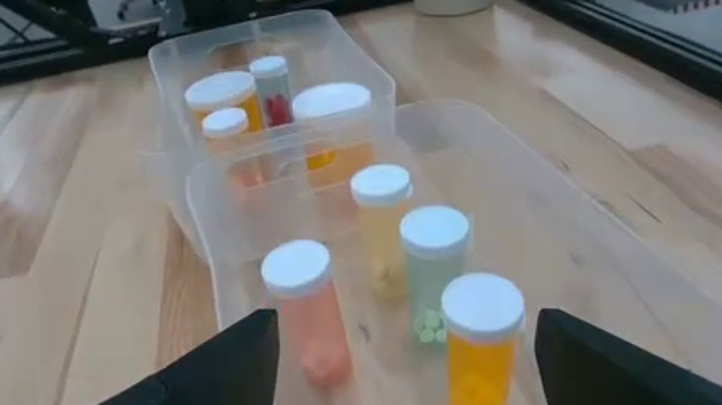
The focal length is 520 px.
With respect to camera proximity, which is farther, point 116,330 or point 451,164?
point 451,164

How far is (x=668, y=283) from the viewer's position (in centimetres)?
26.3

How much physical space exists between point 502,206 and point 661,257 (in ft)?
0.30

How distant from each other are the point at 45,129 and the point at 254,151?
35.0 cm

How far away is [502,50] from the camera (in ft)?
1.77

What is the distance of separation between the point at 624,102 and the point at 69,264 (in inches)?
16.65

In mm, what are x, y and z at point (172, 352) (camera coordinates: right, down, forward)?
(-95, 76, 259)

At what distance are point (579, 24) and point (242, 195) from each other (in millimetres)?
436

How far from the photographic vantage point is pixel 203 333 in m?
0.27

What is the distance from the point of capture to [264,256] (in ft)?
1.02

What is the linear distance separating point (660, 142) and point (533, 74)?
0.15 m

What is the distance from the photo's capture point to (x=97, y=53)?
0.65 meters

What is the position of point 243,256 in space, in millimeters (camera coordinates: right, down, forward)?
(-69, 32, 307)

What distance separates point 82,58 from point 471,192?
0.54m

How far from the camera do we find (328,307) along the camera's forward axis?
0.666ft

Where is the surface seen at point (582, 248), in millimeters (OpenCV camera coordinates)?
(122, 26, 291)

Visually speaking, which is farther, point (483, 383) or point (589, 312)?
point (589, 312)

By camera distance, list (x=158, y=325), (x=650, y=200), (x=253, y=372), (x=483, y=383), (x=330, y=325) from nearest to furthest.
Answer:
(x=253, y=372)
(x=483, y=383)
(x=330, y=325)
(x=158, y=325)
(x=650, y=200)

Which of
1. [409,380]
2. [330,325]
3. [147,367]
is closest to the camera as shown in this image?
[330,325]

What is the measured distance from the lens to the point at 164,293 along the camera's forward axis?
0.30 metres

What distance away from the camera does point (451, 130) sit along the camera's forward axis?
1.367 feet

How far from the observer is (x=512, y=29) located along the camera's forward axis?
58.5 cm

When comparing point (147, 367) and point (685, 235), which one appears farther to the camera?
point (685, 235)
